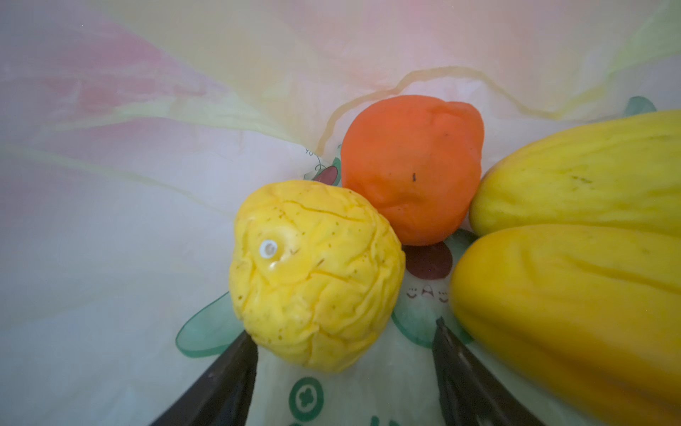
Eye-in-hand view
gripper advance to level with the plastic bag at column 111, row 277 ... 8 centimetres
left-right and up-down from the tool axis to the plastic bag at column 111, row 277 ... left: 18 centimetres; down: 4 centimetres
